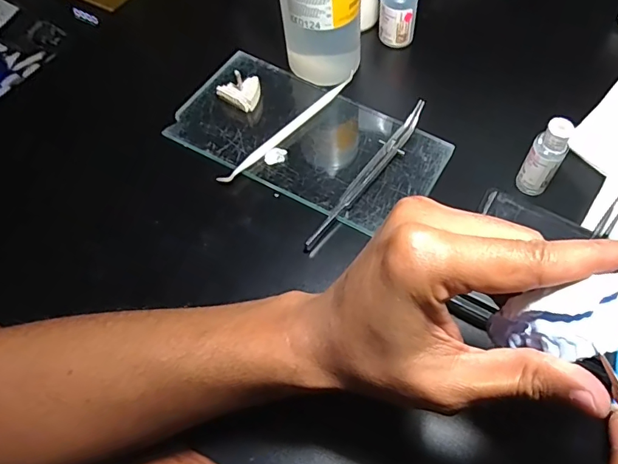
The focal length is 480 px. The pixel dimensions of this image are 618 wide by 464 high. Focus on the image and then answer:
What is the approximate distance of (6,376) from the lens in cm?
22.9

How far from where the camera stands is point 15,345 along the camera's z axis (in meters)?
0.236

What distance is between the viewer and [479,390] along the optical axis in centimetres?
17.2

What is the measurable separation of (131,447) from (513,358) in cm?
19.5

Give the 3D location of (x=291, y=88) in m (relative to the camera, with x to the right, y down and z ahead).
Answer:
(-0.010, -0.114, 0.402)

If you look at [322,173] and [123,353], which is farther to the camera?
[322,173]

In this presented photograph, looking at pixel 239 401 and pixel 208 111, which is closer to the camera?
pixel 239 401

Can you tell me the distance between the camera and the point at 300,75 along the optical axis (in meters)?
0.409

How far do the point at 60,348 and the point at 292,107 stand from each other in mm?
239

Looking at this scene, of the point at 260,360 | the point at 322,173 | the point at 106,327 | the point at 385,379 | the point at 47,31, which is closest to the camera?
the point at 385,379

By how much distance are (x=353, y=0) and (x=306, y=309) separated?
0.783ft

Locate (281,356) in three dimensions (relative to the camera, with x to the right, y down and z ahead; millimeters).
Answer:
(-11, 56, 213)

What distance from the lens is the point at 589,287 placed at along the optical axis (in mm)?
161

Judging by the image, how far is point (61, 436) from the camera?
23.2 centimetres

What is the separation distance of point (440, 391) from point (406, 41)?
1.085 feet

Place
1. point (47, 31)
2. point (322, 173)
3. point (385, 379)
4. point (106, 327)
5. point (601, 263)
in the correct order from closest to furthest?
point (601, 263) < point (385, 379) < point (106, 327) < point (322, 173) < point (47, 31)

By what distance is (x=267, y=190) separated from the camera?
35.2 centimetres

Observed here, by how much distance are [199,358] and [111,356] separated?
0.040m

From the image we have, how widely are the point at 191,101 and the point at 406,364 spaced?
290mm

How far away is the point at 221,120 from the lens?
1.273 feet

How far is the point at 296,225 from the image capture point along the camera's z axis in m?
0.335

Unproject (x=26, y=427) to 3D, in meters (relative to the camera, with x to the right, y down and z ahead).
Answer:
(-0.122, 0.088, 0.228)

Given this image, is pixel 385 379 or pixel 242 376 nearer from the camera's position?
pixel 385 379
